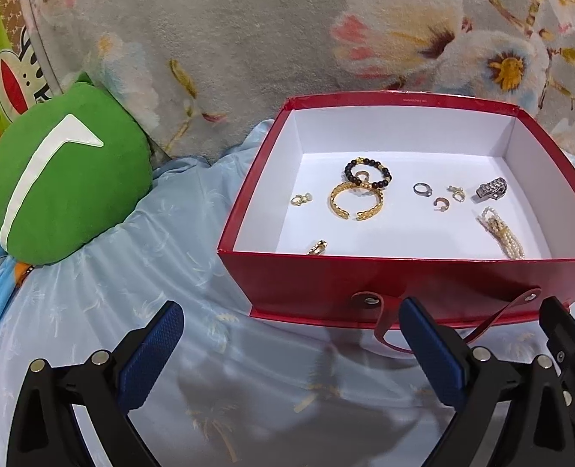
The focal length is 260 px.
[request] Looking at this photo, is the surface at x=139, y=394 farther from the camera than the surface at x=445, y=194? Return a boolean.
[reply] False
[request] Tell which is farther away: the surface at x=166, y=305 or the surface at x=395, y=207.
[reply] The surface at x=395, y=207
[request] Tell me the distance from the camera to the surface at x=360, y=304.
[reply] About 175 millimeters
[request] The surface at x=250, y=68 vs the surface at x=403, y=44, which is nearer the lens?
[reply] The surface at x=403, y=44
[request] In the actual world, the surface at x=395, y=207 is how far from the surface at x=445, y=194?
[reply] About 71 millimeters
